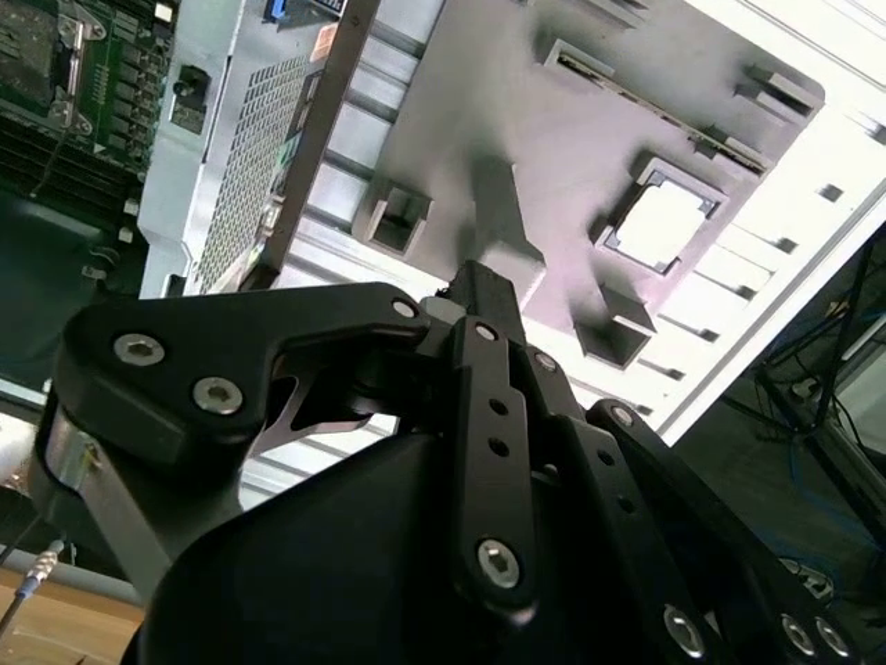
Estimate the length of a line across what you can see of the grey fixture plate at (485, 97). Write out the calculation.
Real size ≈ 21.6 cm
Opposite edges: (417, 74), (732, 216)
Size in pixels = √((732 − 417)² + (216 − 74)²) = 346 px
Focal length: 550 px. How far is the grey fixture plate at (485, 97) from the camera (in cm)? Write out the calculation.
Distance = focal length × real size / size in pixels = 550 × 21.6 / 346 = 34.3 cm
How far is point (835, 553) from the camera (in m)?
1.793
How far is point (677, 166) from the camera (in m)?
0.327
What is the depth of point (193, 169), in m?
0.180
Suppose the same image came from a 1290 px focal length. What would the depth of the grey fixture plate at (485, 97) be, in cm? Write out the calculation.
Distance = focal length × real size / size in pixels = 1290 × 21.6 / 346 = 80.5 cm
